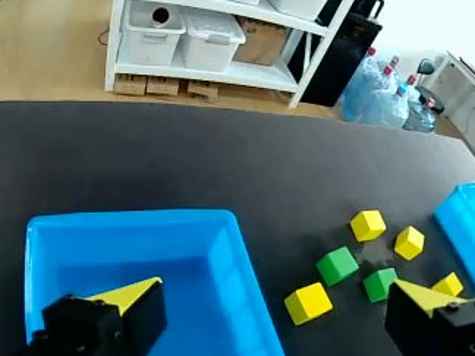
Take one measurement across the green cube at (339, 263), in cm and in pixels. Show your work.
Physical size ≈ 4.0 cm
Edges: (320, 275), (352, 256)
Size in the image = sqrt((352 - 320)^2 + (275 - 256)^2) = 37 px
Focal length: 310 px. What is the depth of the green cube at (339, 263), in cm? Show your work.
Depth = focal length * physical size / size in the image = 310 * 4.0 / 37 = 33.5 cm
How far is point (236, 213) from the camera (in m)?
0.342
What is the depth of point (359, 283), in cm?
34.2
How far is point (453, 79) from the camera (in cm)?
283.3
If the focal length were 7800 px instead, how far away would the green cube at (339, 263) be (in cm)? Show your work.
Depth = focal length * physical size / size in the image = 7800 * 4.0 / 37 = 843.2 cm
